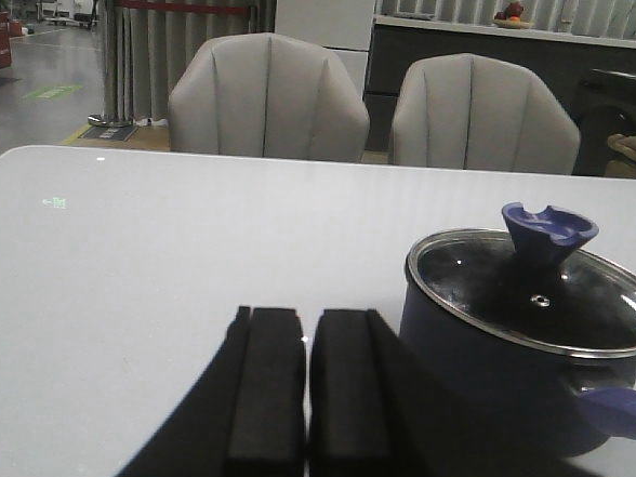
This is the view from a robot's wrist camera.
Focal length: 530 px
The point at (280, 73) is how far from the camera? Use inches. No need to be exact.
46

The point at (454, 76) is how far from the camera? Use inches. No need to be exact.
49

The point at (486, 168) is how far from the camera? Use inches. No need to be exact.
50

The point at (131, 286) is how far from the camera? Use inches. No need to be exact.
19

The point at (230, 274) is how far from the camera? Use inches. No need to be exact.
21

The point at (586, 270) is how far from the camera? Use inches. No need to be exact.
15

